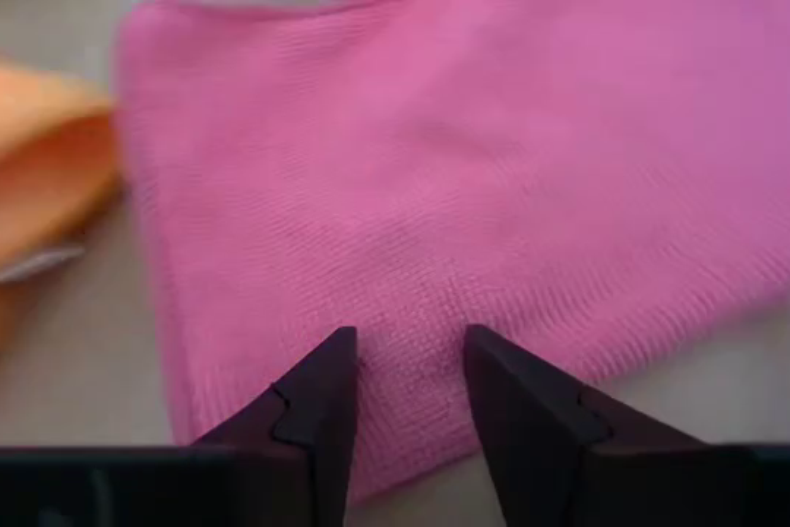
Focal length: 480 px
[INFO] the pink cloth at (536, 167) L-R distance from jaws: right by 3.4 cm
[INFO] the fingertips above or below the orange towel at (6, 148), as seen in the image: below
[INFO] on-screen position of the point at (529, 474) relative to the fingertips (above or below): below
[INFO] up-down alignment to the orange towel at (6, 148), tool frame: up by 4.3 cm
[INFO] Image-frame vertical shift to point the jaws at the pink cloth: up
